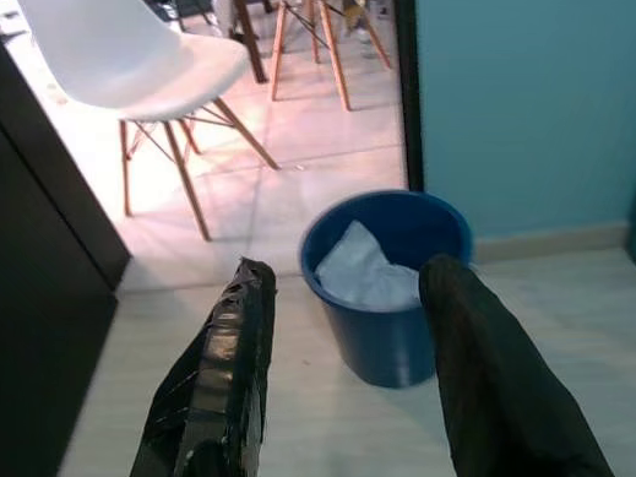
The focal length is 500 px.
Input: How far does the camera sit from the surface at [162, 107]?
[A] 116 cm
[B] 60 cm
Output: A
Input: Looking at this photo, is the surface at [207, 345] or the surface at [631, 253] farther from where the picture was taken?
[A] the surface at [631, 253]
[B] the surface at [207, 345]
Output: A
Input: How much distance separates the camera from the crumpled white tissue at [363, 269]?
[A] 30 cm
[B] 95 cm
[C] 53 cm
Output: B
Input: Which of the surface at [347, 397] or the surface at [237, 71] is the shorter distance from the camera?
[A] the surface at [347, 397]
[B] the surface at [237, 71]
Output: A
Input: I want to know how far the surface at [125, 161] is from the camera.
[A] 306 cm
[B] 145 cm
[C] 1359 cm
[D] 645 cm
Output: B
